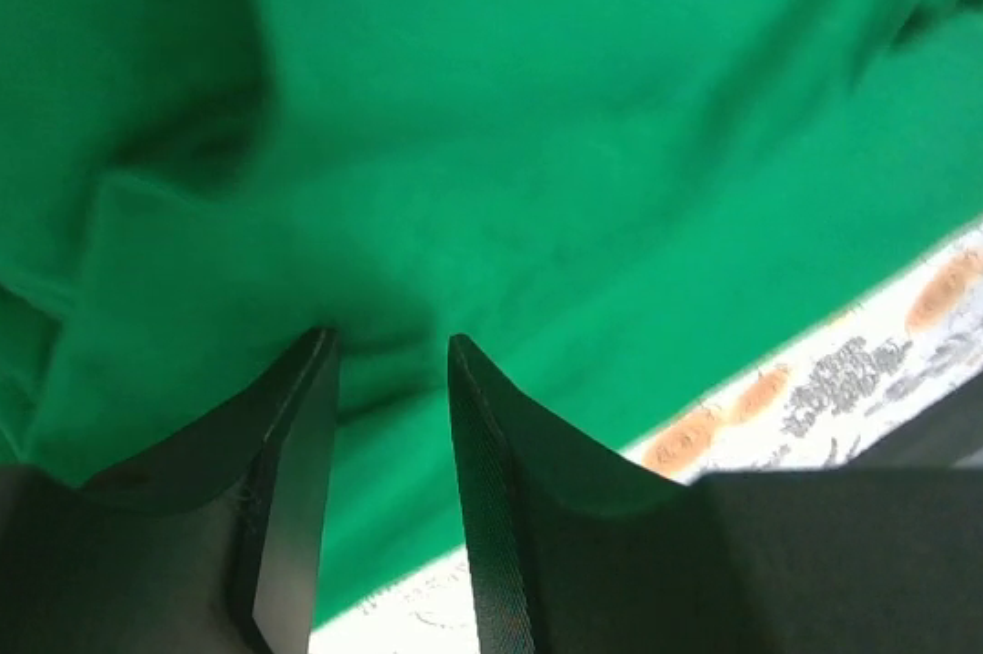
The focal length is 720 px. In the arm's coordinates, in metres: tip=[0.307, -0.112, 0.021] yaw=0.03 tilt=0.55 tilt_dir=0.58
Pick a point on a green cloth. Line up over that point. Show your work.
Green cloth: at (600, 95)
Going straight down, the gripper lands at: (386, 345)
Offset right in the image ≈ 0.047 m
Offset up in the image ≈ 0.046 m
Image right, in the arm's axes = (cos(yaw), sin(yaw)) = (cos(0.03), sin(0.03)) = (1.000, 0.030)
Image up, in the arm's axes = (-sin(yaw), cos(yaw)) = (-0.030, 1.000)
Move = offset right × image right + offset up × image up = 0.047 × (1.000, 0.030) + 0.046 × (-0.030, 1.000) = (0.046, 0.047) m
New position = tip + move = (0.307, -0.112) + (0.046, 0.047) = (0.353, -0.065) m
Distance to move = √(0.046² + 0.047²) = 0.066 m
Lined up before the move (within 0.02 m)? 0.066 ≥ 0.02, so no
